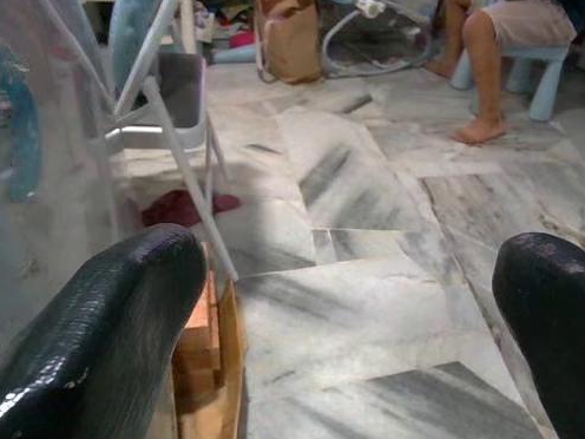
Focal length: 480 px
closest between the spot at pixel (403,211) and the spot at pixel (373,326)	the spot at pixel (373,326)
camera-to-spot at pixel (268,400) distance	0.907 m
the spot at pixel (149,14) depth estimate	0.776 m
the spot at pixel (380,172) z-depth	1.482 m
